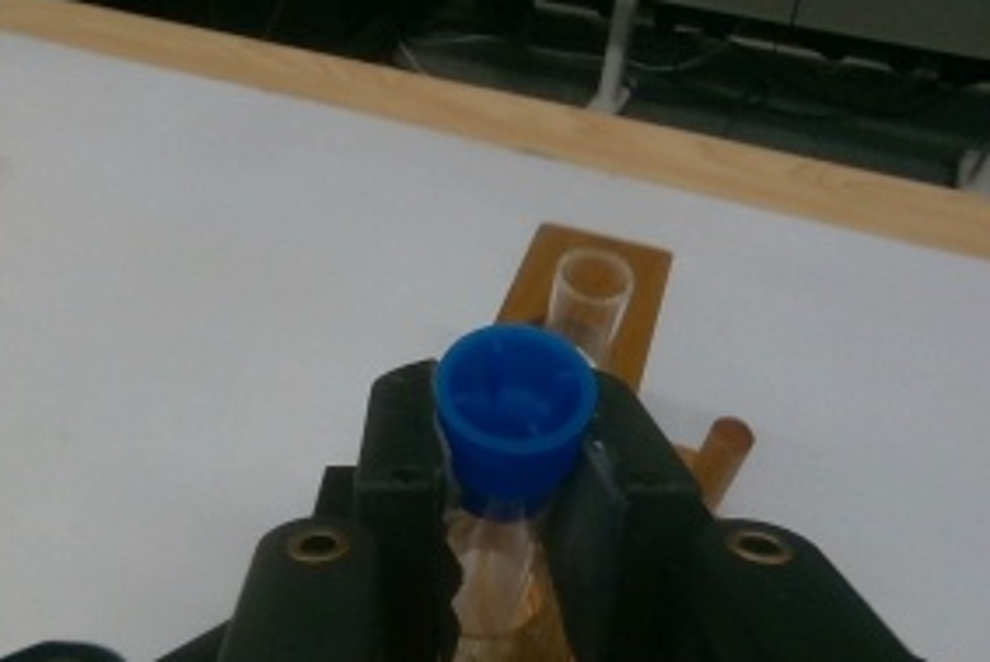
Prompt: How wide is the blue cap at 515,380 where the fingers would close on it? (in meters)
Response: About 0.017 meters across.

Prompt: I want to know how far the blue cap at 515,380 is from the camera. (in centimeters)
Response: Roughly 9.6 centimeters.

